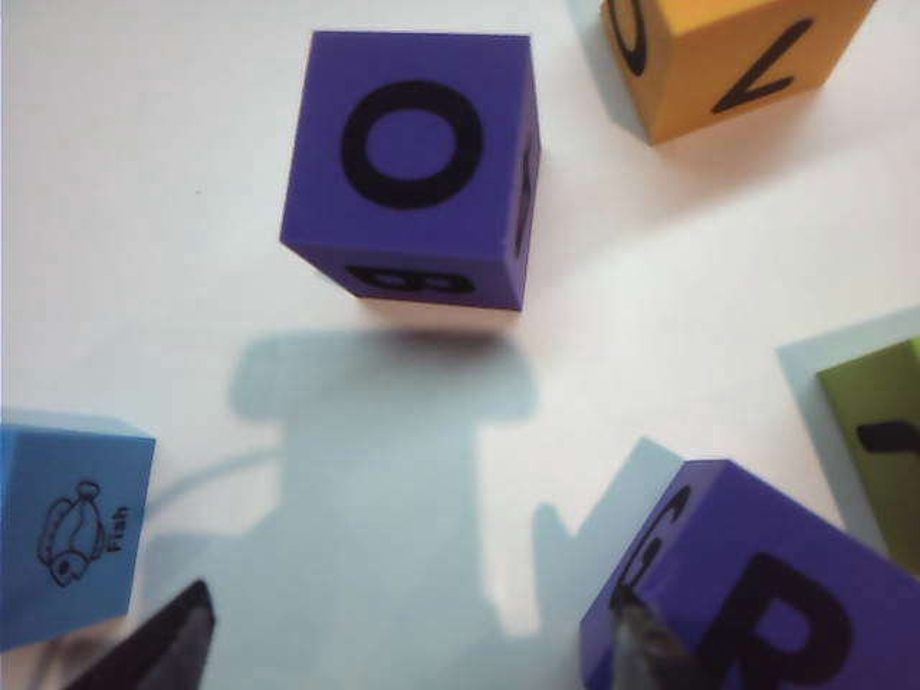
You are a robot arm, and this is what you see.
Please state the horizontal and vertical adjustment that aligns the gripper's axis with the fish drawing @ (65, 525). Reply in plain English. It's 9.1 centimeters left and 3.7 centimeters down in the gripper's frame.
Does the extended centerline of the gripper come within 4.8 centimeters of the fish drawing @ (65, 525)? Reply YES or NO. NO.
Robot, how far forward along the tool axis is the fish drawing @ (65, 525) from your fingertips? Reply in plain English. Around 5.4 centimeters to go.
